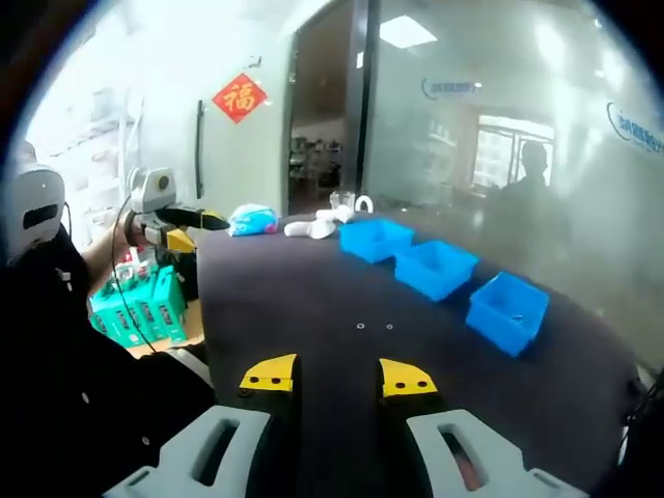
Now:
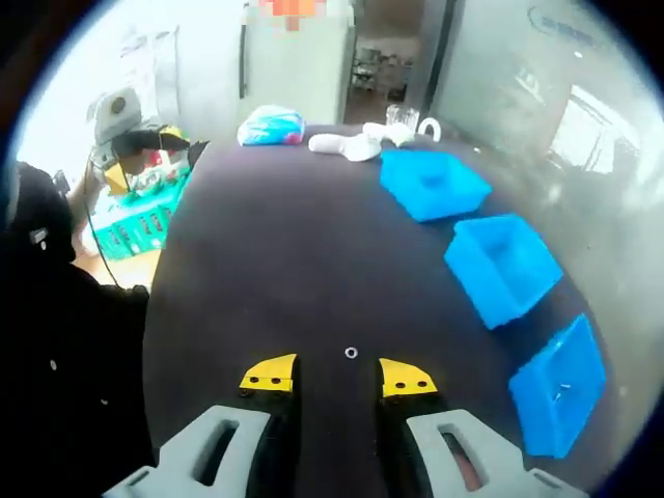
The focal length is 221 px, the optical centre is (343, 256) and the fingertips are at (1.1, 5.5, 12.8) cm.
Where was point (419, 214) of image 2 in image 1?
[372, 258]
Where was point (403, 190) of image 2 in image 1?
[358, 247]
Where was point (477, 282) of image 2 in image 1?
[419, 279]
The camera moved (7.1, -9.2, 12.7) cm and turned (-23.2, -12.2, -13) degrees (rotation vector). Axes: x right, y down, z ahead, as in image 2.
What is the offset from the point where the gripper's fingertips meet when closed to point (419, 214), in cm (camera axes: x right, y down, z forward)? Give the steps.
Same point in image 1: (372, 258)
Lens distortion: too large to triangulate
Depth by eye ≈ 27.8 cm
Right of the camera ≈ 10.2 cm
Down from the camera ≈ -5.6 cm
From the fingertips = (right, down, depth) − fingertips = (10.2, -5.6, 27.8) − (1.1, 5.5, 12.8) = (9.1, -11.1, 15.0) cm
Would closing now pinch that exact spot? no
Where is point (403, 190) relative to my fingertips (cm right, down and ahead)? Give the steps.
Same point in image 1: (358, 247)
Lens distortion: too large to triangulate
Depth by eye ≈ 29.4 cm
Right of the camera ≈ 8.4 cm
Down from the camera ≈ -9.4 cm
From the fingertips = (right, down, depth) − fingertips = (8.4, -9.4, 29.4) − (1.1, 5.5, 12.8) = (7.3, -14.9, 16.6) cm
Would closing now pinch that exact spot? no
